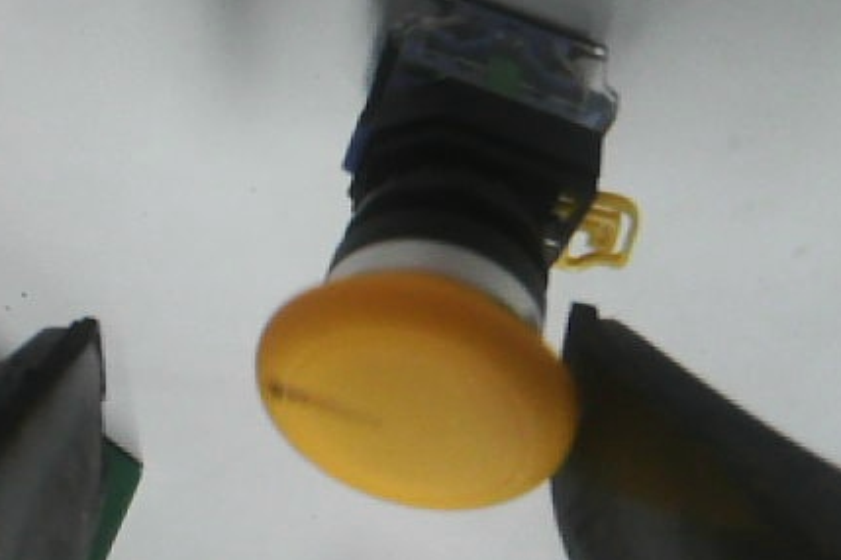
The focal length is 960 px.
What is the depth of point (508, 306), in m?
0.109
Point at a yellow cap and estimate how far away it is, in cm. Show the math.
Position in the image: (400, 378)
Opposite edges: (259, 343), (572, 432)
Span in the image = √((572 - 259)² + (432 - 343)²) = 325 px
Actual span ≈ 3.8 cm
Depth = focal length × actual span / span in the image = 960 × 3.8 / 325 = 11.2 cm
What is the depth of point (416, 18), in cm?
16.0
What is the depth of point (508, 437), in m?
0.110
